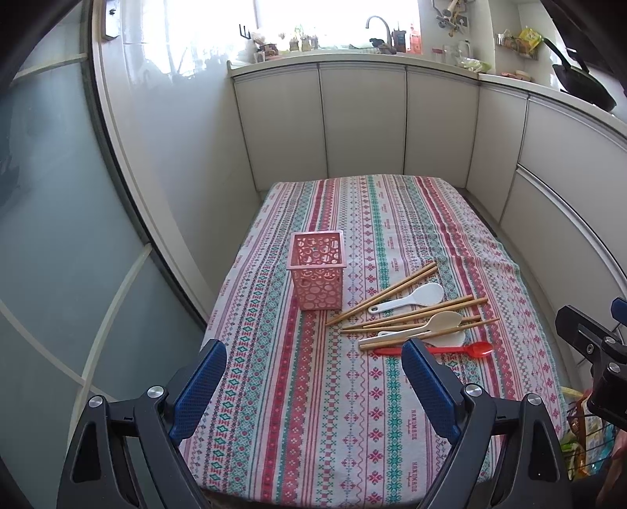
Of the point at (428,157) and the point at (323,280), the camera is closer to the point at (323,280).
The additional distance from the camera to the point at (242,283), beyond the point at (136,191), is 14.3 centimeters.
Between the point at (452,189) and the point at (187,341), the nearer to the camera turns out to be the point at (187,341).
Relative to the camera, the point at (180,264) sits at a depth of 43.2 centimeters.
